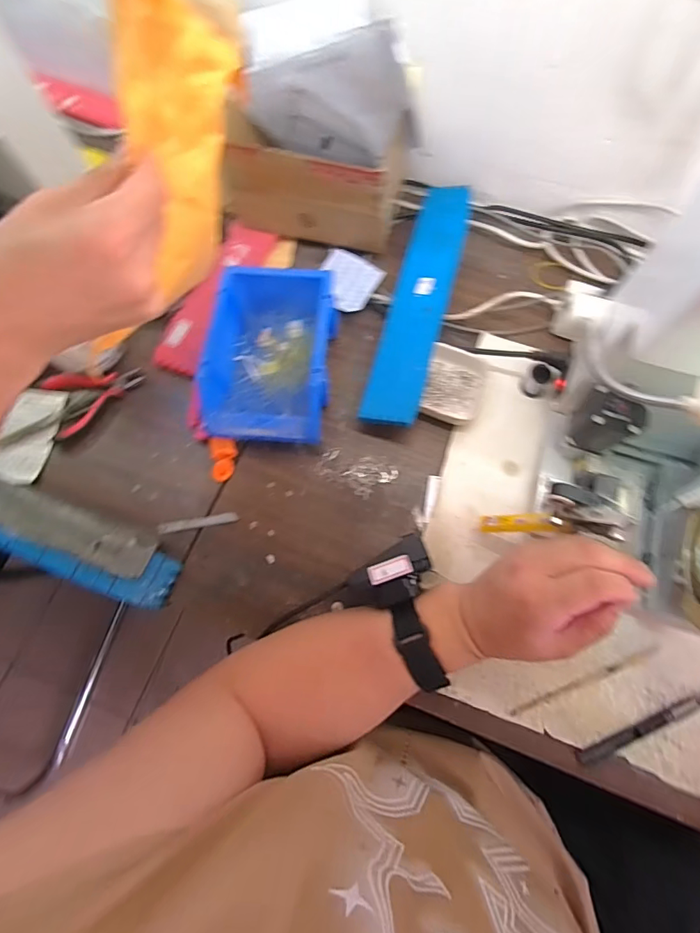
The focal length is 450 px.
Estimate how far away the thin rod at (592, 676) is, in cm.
41.7
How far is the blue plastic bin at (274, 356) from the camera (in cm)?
50.1
